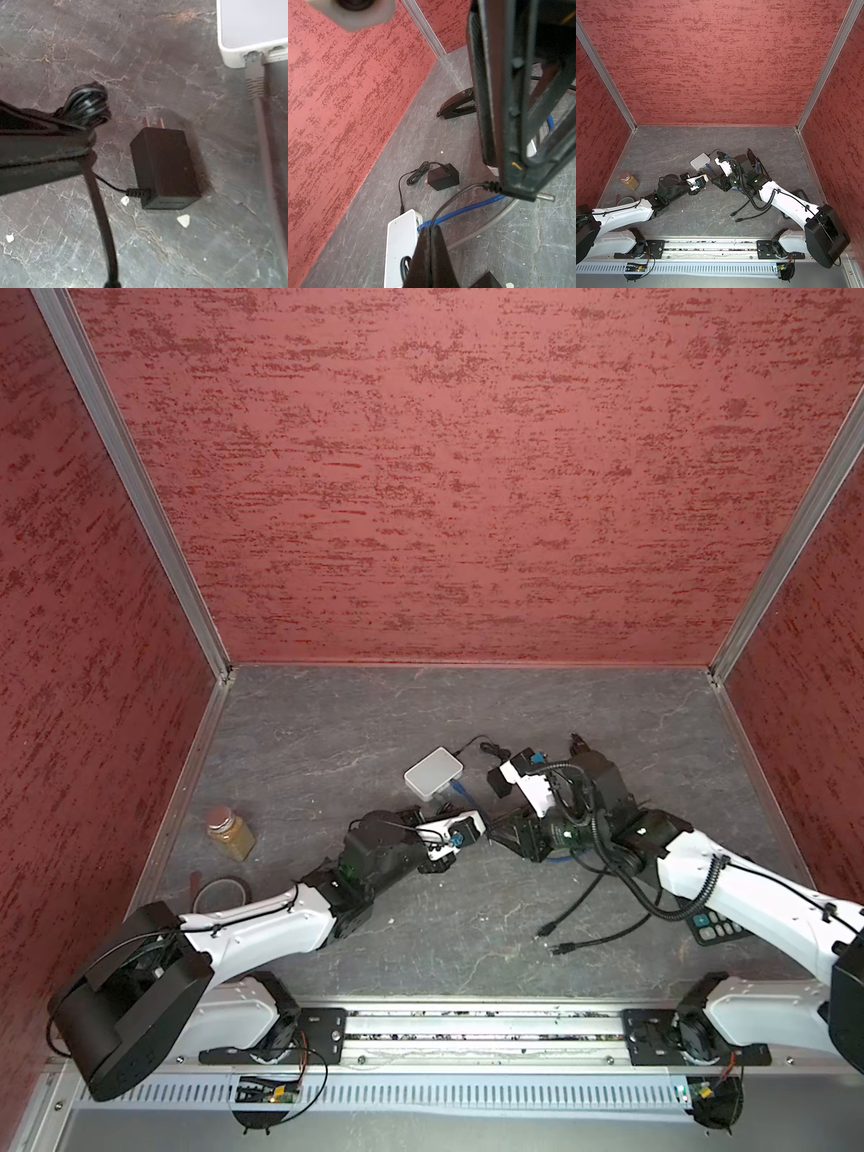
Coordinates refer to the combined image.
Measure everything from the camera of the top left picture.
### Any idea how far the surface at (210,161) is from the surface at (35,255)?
16.2 centimetres.

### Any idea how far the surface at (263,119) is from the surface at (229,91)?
3.4 centimetres.

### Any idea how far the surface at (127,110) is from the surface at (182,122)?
5.0 centimetres.

